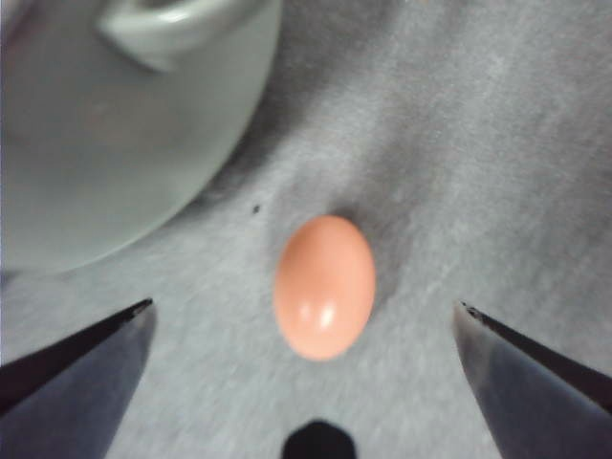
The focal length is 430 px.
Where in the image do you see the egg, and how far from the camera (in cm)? 324,286, 17 cm
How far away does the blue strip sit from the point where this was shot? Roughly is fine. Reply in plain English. No blue strip in view, so I can't say.
